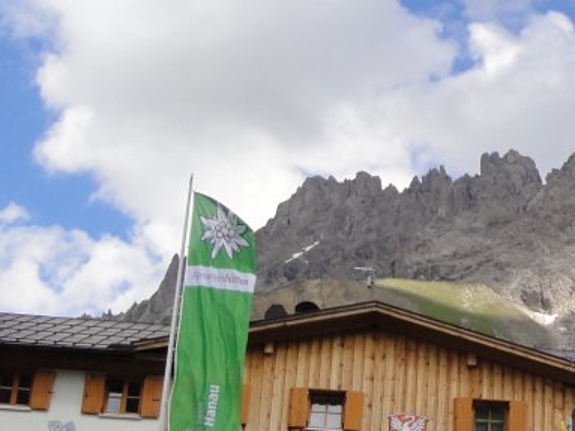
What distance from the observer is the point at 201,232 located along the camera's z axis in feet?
101

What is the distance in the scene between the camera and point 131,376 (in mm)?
36768

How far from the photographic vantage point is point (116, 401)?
121 ft

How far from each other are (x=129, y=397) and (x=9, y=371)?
10.2 feet

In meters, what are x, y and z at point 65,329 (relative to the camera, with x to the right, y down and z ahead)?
(-5.92, 3.09, 39.13)

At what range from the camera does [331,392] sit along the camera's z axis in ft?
112

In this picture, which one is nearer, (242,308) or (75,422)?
(242,308)

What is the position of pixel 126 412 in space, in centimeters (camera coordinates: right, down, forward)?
(-401, 502, 3658)

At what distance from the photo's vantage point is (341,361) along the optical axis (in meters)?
34.3

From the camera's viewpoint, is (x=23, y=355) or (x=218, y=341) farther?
(x=23, y=355)

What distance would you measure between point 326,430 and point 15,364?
8.50 meters

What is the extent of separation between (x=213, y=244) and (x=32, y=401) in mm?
8595

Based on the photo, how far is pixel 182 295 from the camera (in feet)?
99.7

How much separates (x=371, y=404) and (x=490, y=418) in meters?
3.03

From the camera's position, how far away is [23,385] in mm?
37060

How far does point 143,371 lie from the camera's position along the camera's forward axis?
36.6 m

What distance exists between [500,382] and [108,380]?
33.2 feet

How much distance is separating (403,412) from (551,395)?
3.90 meters

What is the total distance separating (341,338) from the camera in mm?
34544

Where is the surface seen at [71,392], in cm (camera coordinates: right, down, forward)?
(-540, 450, 3670)
